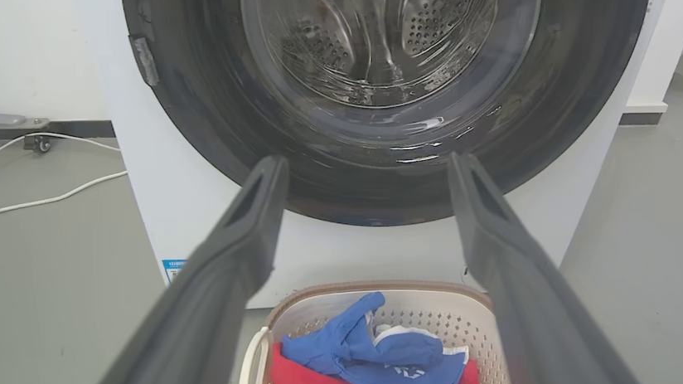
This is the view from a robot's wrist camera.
Question: is point [326, 362] closer than 9 inches to the camera
Answer: No

Question: Estimate how far point [137, 246] lies from point [396, 186] in the physical scene.
Answer: 22.7 inches

Question: Point [214, 100] is how far from the camera?
Answer: 16.5 inches

Question: What's the camera depth reading for point [396, 186]?
Answer: 18.7 inches

